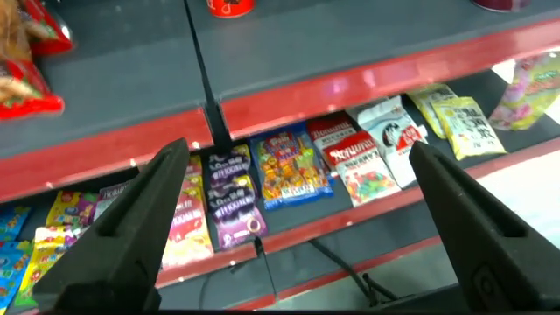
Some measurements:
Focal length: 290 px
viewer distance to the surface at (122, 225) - 8 centimeters
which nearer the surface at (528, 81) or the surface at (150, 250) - the surface at (150, 250)
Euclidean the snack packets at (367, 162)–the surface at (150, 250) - 65 centimeters
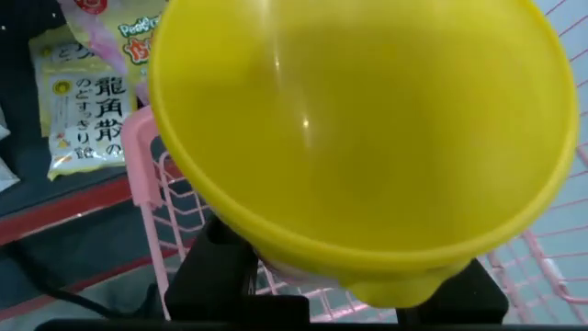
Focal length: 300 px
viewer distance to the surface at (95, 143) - 44 centimeters
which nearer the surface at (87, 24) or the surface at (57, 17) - the surface at (87, 24)
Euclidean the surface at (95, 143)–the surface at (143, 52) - 16 centimeters
